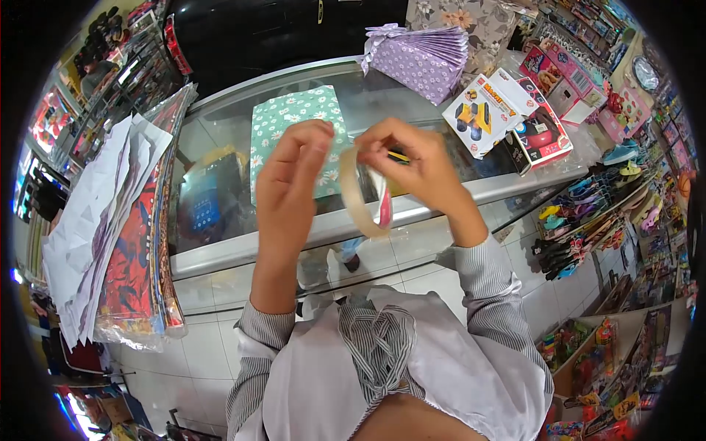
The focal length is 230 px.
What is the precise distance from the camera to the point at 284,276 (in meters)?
0.21

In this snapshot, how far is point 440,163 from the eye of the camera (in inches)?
7.48

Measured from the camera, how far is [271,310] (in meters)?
0.24

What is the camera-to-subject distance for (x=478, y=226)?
0.787 feet

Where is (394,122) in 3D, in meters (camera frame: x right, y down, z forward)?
(0.031, -0.090, 0.177)

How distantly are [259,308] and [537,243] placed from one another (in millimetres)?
1560

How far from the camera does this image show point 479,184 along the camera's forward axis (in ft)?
0.94

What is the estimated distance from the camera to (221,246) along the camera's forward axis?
252 millimetres

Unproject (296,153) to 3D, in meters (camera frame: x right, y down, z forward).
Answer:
(-0.047, -0.056, 0.160)

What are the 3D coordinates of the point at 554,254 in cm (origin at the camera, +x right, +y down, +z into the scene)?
(124.8, 17.3, 102.3)

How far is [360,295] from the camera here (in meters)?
0.51

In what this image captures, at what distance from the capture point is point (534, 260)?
1332 millimetres

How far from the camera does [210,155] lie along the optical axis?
1.576 ft
